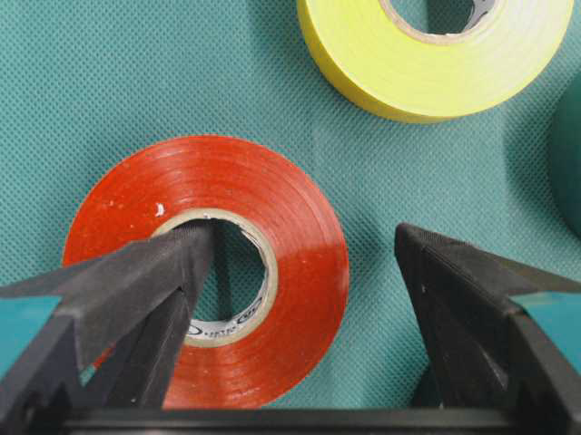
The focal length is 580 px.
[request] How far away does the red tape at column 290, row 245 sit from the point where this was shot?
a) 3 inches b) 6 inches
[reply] b) 6 inches
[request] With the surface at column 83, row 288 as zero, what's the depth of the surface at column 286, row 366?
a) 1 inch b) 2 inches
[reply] b) 2 inches
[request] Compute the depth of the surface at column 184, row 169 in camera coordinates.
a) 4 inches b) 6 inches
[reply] b) 6 inches
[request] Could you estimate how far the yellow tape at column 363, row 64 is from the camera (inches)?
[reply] 6 inches
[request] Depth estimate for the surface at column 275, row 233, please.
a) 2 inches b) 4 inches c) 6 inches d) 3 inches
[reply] c) 6 inches
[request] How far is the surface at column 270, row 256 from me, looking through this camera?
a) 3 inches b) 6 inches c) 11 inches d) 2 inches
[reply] b) 6 inches
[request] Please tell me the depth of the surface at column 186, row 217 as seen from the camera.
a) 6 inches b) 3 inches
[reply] a) 6 inches
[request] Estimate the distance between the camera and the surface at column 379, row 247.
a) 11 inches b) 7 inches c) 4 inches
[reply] b) 7 inches
